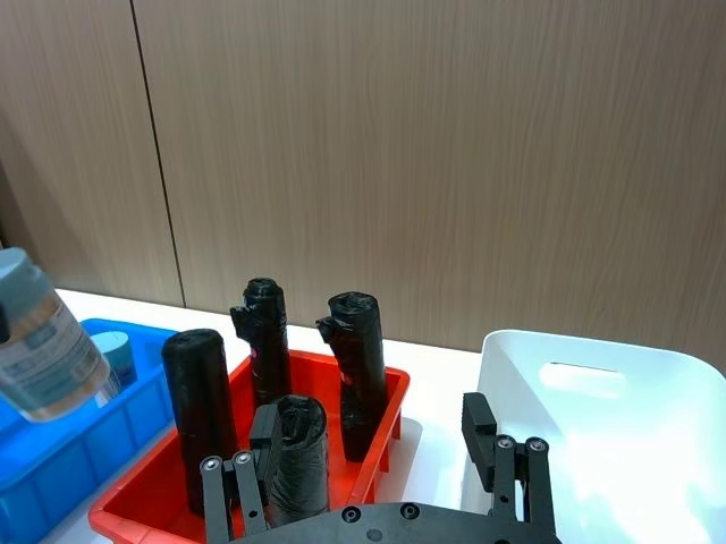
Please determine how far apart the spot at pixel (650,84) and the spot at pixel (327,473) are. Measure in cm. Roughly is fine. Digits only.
49
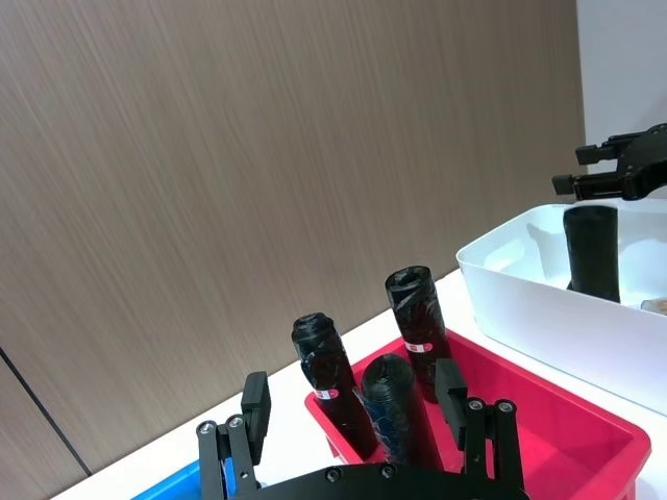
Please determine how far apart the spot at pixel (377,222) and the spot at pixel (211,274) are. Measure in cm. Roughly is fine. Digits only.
26
